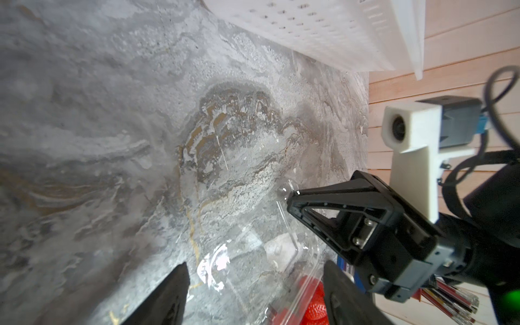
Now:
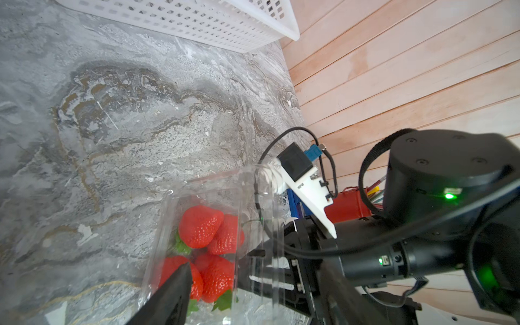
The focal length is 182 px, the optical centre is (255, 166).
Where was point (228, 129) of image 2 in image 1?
[311, 163]
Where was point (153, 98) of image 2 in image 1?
[261, 129]
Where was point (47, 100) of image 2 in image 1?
[176, 136]
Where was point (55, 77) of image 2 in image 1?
[186, 106]
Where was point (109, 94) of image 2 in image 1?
[227, 126]
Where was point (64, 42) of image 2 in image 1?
[200, 59]
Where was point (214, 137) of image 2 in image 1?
[299, 175]
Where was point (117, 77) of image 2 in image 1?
[237, 104]
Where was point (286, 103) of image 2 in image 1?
[359, 129]
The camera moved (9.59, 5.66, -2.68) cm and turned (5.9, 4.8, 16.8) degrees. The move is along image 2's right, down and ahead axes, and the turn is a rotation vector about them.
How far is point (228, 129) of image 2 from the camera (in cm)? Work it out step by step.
Same point in image 1: (311, 163)
Lens distortion: small
With the camera's turn undone = (311, 163) rotated by (-5.9, -4.8, -16.8) degrees = (294, 168)
Parallax in x = 294 - 228 = 66 px
Pixels from centre = 294 - 255 = 39 px
Depth = (focal length × move right - pixels from centre × move ahead) / parallax = (182 × 9.59 - 39 × (-2.68)) / 66 = (1745.38 - (-104.52)) / 66 = 1849.9 / 66 = 28.0 cm
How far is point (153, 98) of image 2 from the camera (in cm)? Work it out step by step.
Same point in image 1: (261, 129)
Lens distortion: small
With the camera's turn undone = (261, 129) rotated by (-5.9, -4.8, -16.8) degrees = (238, 150)
Parallax in x = 238 - 153 = 85 px
Pixels from centre = 238 - 255 = -17 px
Depth = (focal length × move right - pixels from centre × move ahead) / parallax = (182 × 9.59 - (-17) × (-2.68)) / 85 = (1745.38 - 45.56) / 85 = 1699.82 / 85 = 20.0 cm
